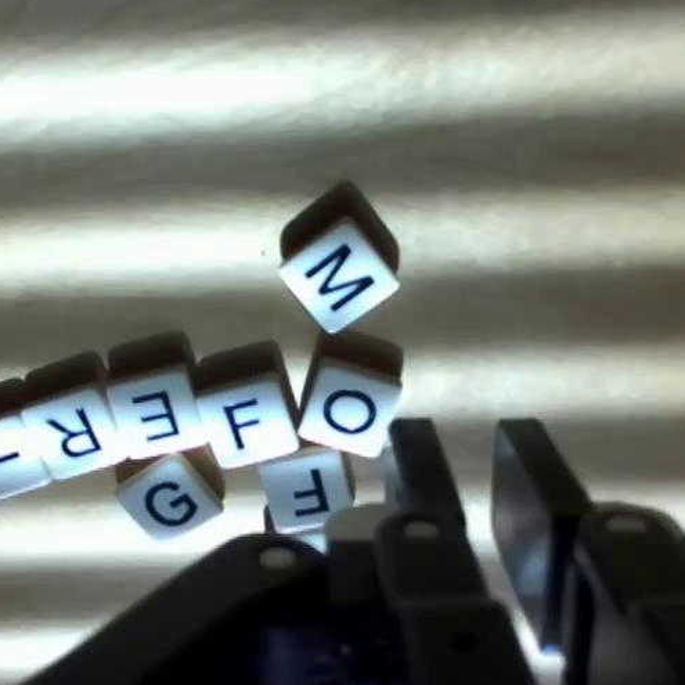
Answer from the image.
[request] How wide is one of the letter tiles, for grasping purposes (centimetres)? Round it. Leave out the unit.
[reply] 2
[request] How much distance separates the camera from the letter tiles (centimetres)? Round it. Leave out the unit.
[reply] 22
